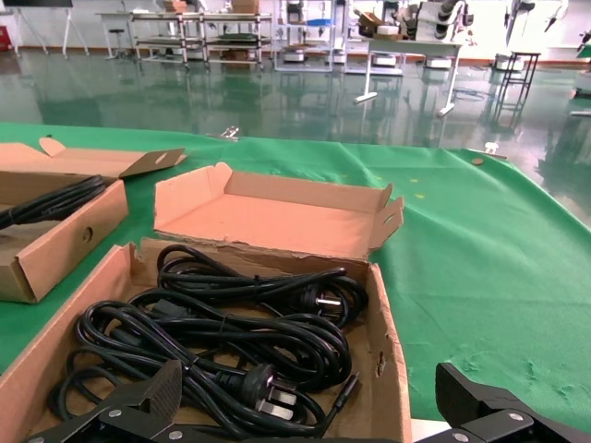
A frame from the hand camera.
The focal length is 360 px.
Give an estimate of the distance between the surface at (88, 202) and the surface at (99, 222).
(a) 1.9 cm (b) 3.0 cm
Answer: (b) 3.0 cm
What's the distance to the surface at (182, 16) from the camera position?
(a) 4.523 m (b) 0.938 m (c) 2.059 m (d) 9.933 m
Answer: (a) 4.523 m
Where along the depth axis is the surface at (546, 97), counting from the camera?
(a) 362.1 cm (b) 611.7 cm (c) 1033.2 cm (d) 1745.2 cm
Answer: (a) 362.1 cm
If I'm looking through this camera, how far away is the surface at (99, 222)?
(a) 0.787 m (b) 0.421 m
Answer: (b) 0.421 m
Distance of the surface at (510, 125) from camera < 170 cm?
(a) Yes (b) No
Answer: (b) No
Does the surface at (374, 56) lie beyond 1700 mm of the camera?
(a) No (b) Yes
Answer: (b) Yes
